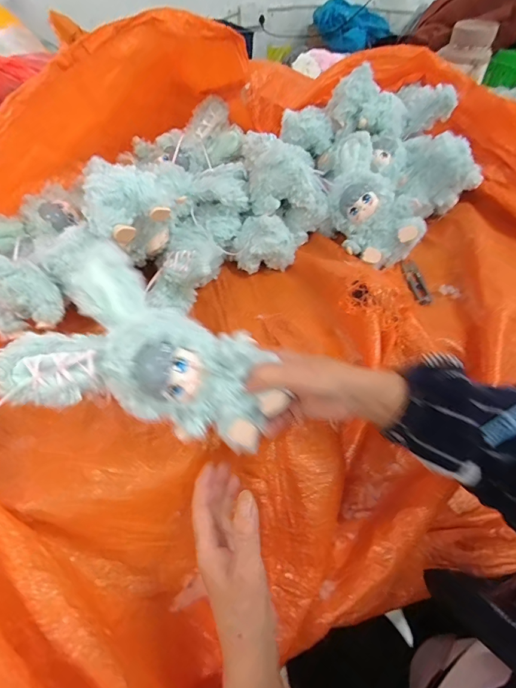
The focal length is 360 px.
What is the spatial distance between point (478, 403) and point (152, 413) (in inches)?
10.97

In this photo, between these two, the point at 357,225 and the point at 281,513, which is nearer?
the point at 281,513

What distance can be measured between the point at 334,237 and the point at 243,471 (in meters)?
0.406

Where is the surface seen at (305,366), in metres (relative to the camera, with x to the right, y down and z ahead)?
(0.042, 0.021, 0.320)

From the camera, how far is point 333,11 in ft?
6.021

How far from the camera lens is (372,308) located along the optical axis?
1.407ft

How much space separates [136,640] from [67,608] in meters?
0.088

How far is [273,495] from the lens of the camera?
37.8 cm

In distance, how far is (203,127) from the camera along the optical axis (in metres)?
0.665

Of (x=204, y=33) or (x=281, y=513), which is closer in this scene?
(x=281, y=513)

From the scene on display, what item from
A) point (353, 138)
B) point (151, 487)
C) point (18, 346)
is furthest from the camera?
point (353, 138)

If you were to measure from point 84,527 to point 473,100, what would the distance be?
887mm

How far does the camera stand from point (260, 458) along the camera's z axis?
39.5cm

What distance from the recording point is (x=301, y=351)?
45.2 centimetres

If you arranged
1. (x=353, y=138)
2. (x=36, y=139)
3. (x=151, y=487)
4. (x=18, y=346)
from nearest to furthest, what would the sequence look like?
(x=18, y=346) → (x=151, y=487) → (x=36, y=139) → (x=353, y=138)

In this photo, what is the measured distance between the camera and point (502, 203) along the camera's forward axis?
62.7cm

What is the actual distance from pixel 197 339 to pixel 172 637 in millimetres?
306

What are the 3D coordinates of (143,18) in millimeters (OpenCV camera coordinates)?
(-144, -407, 474)

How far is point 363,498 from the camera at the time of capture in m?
0.423

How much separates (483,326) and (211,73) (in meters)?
0.625

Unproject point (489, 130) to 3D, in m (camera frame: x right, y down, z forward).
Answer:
(0.420, -0.385, 0.681)

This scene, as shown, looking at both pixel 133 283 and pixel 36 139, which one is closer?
pixel 133 283

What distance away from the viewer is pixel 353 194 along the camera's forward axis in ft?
1.808
